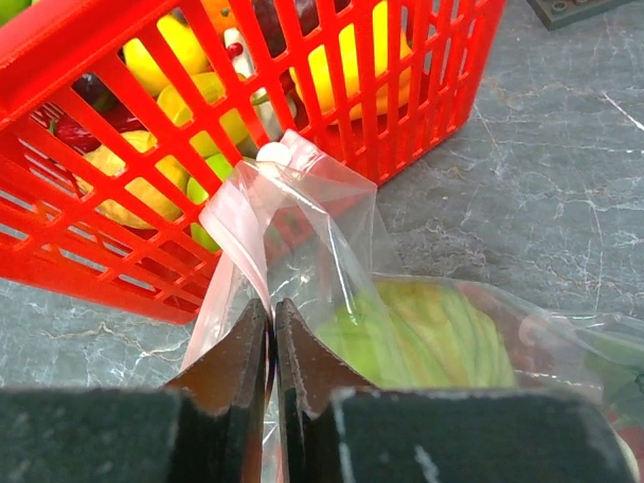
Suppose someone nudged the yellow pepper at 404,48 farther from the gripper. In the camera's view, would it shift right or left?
Right

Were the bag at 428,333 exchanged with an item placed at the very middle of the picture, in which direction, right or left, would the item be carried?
Right

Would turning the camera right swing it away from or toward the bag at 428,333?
Toward

